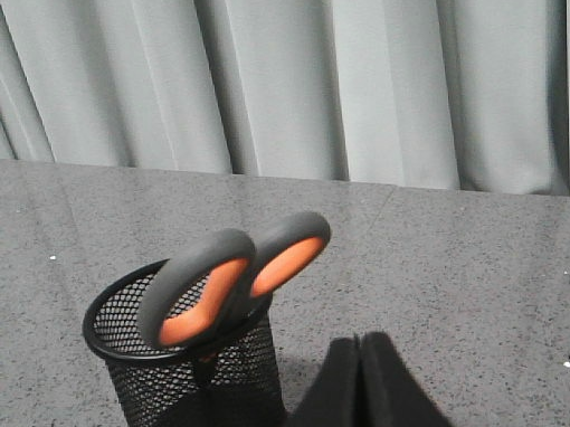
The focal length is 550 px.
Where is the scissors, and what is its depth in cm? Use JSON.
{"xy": [247, 267], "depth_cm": 19.6}
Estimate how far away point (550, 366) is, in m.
0.348
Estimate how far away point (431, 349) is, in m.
0.370
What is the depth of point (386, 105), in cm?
57.2
